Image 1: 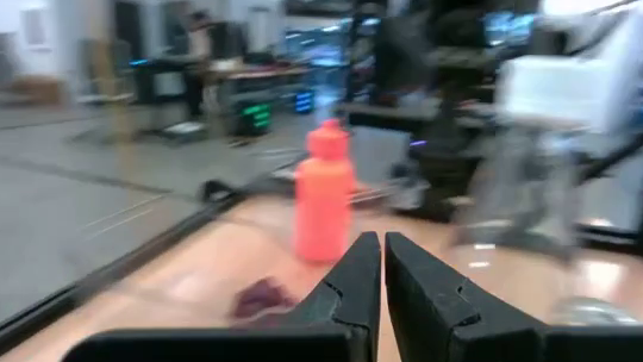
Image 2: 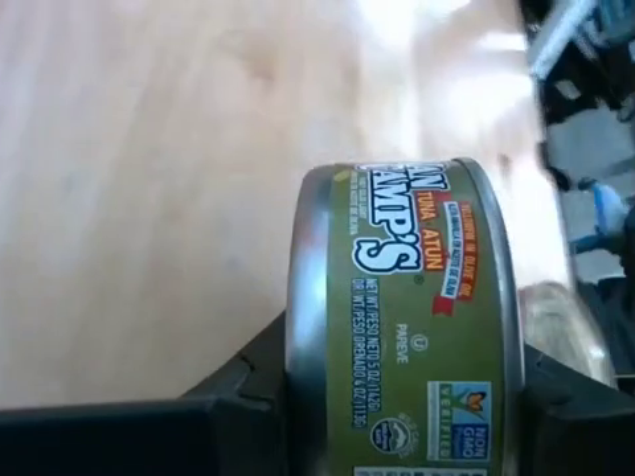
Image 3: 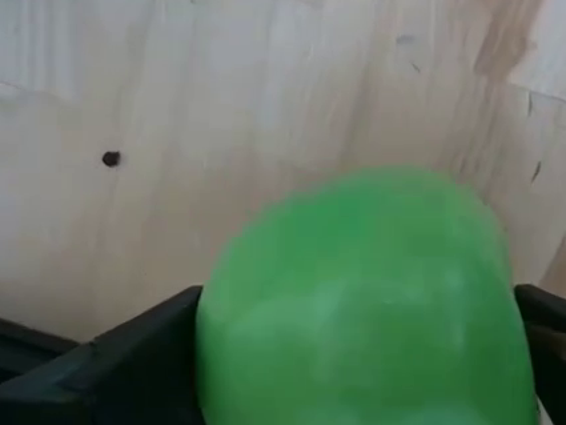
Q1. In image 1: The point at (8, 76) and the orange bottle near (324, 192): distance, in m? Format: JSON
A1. {"estimate_m": 5.61}

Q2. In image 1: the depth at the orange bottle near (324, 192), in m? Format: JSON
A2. {"estimate_m": 0.52}

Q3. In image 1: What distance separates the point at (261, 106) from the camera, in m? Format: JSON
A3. {"estimate_m": 4.99}

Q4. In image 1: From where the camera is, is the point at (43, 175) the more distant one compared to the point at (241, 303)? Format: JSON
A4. {"estimate": true}

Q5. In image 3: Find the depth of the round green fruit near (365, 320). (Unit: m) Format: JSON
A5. {"estimate_m": 0.07}

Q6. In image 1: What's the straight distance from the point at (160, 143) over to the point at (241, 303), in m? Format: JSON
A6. {"estimate_m": 4.49}

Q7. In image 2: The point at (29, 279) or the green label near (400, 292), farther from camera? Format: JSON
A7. {"estimate": "point at (29, 279)"}

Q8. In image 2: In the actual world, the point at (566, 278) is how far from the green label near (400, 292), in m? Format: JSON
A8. {"estimate_m": 0.31}

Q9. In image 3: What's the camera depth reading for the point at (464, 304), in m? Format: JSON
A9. {"estimate_m": 0.07}

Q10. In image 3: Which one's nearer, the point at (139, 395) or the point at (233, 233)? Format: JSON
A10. {"estimate": "point at (139, 395)"}

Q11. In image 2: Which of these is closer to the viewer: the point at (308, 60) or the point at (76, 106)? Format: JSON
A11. {"estimate": "point at (76, 106)"}

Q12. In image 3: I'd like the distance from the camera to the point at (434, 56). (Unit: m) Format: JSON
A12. {"estimate_m": 0.12}

